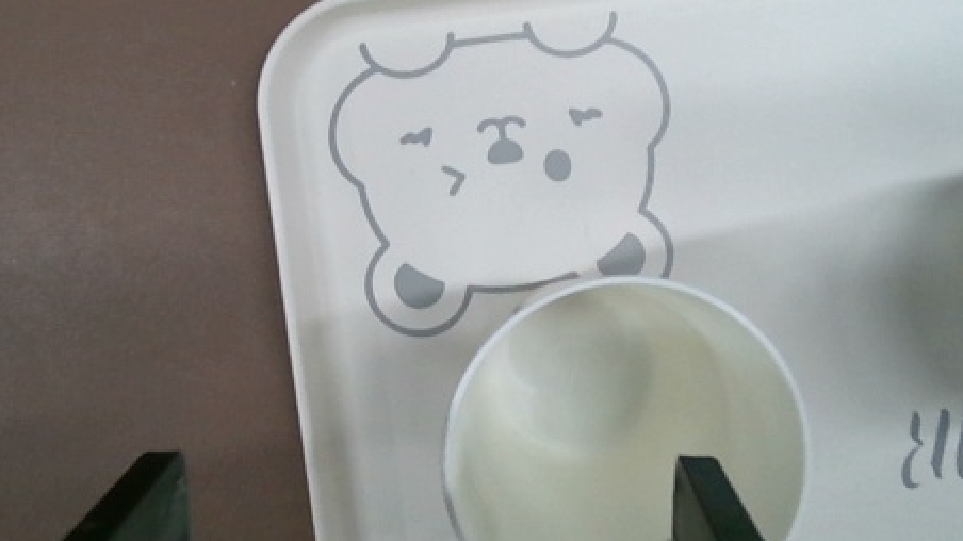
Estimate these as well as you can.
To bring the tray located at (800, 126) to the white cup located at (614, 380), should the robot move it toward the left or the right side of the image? left
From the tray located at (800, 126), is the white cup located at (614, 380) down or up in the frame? down
